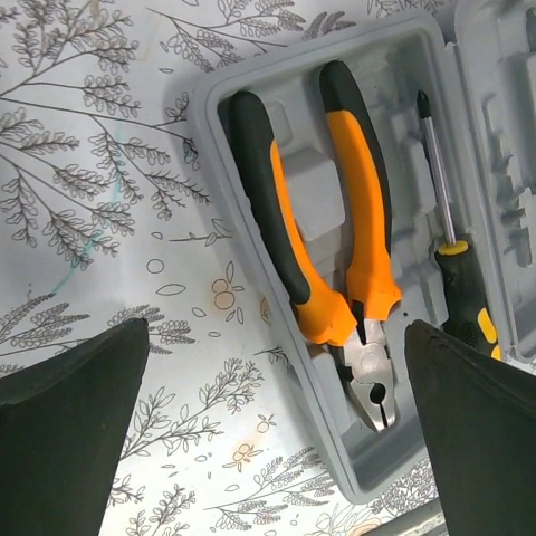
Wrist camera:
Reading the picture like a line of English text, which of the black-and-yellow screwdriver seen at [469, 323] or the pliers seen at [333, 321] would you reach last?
the black-and-yellow screwdriver
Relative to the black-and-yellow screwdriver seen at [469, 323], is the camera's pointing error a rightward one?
no
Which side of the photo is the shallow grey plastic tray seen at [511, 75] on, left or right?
right
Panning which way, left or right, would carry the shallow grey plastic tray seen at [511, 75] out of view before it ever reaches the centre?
left
